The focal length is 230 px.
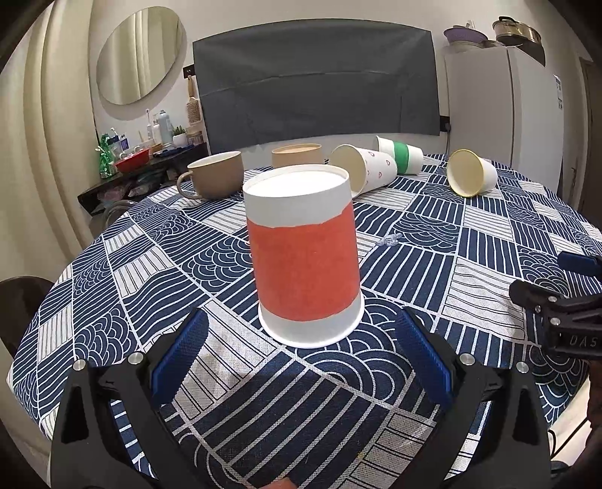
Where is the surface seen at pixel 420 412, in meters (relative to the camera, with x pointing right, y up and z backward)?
(0.060, -0.084, -0.083)

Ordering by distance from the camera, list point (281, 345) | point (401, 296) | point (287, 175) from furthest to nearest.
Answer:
point (401, 296), point (281, 345), point (287, 175)

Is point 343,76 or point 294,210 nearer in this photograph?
point 294,210

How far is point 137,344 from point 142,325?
0.065 ft

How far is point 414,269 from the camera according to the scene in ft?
0.575

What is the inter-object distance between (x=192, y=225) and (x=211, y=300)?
171 millimetres

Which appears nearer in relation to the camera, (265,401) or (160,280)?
(265,401)

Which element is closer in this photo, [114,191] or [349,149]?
[349,149]

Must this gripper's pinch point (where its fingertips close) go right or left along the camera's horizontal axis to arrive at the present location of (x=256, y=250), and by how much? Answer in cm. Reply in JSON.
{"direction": "left", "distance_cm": 2.1}

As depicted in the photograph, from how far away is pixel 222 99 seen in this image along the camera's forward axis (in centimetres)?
86.4

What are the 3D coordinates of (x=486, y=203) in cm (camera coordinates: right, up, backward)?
(28.6, 6.4, -26.8)

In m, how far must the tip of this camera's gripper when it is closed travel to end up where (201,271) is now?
0.122

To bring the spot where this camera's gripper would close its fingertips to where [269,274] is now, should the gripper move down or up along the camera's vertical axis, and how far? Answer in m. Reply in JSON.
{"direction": "up", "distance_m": 0.020}

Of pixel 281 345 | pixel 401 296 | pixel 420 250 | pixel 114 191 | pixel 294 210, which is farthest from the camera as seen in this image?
pixel 114 191

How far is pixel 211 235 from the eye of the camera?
0.269m

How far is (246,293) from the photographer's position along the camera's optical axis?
0.580ft

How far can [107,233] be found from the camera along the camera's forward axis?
330 mm

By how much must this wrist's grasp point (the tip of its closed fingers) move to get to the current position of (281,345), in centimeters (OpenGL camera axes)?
(-1.1, -2.7, -0.3)

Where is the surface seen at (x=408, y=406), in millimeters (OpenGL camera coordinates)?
(55, -82, -87)

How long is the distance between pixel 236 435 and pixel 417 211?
290 millimetres

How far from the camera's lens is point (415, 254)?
0.635 feet

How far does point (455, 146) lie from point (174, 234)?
50.77 inches

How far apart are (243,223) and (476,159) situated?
1.153ft

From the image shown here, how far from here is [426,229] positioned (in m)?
0.221

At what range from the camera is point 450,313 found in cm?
13.2

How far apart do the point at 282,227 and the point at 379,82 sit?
3.648ft

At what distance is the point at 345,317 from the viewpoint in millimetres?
128
